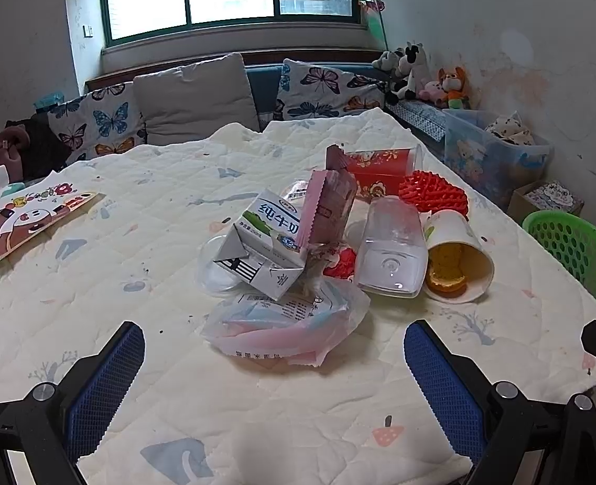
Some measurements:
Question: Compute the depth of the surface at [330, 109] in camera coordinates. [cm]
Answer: around 159.5 cm

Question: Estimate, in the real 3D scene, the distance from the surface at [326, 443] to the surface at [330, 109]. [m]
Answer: around 1.642 m

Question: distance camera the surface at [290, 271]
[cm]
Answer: around 24.9 cm

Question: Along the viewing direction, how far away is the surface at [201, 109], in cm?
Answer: around 148.8 cm

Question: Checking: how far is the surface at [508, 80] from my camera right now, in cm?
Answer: around 106.2 cm

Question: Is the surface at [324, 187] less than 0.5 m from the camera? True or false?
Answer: true

